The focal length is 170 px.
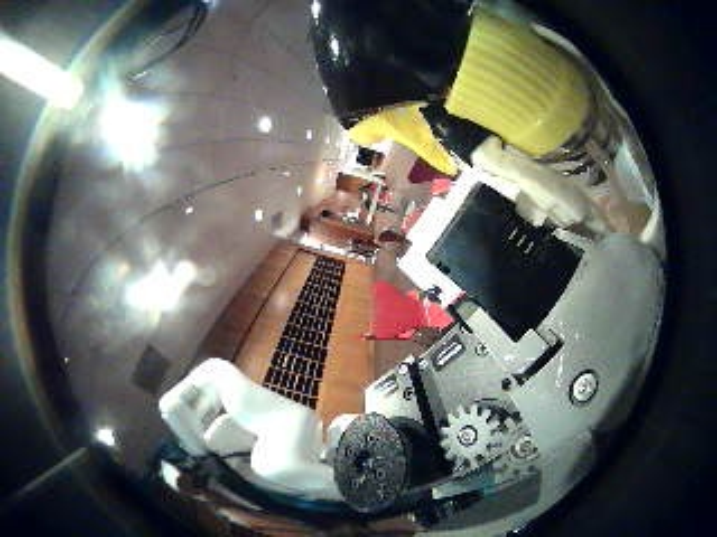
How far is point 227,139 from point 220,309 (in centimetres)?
277.0

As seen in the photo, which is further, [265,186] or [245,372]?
[265,186]

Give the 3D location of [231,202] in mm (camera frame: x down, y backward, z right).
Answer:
(-976, -2197, -1941)

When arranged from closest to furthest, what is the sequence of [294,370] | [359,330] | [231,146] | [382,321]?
[382,321], [231,146], [294,370], [359,330]

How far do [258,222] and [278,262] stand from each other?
1.105m

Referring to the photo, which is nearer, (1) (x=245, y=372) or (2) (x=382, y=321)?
(2) (x=382, y=321)

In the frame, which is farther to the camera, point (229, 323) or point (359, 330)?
point (359, 330)

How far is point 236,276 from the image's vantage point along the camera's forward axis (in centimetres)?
284.4

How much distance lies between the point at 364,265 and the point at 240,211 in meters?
3.233

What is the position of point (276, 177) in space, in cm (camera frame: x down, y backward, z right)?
(-182.5, -313.6, -166.9)

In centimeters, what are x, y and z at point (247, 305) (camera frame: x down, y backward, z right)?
(75.7, -282.1, -203.7)

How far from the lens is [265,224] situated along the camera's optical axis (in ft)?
11.163

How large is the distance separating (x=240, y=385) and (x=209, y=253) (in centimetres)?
272.9

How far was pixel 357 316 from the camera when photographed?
3.428 m

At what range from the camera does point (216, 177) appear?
1.712m

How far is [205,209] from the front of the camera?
5.632ft

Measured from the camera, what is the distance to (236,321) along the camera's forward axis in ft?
8.292

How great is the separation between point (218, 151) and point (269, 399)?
8.929 feet

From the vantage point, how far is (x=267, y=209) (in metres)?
3.284

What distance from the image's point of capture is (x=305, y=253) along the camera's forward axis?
447.0cm

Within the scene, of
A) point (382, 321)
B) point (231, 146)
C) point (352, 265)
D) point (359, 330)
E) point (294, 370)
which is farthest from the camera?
point (352, 265)

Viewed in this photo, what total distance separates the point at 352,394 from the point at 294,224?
175.37 inches

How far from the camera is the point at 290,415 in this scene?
0.200 metres
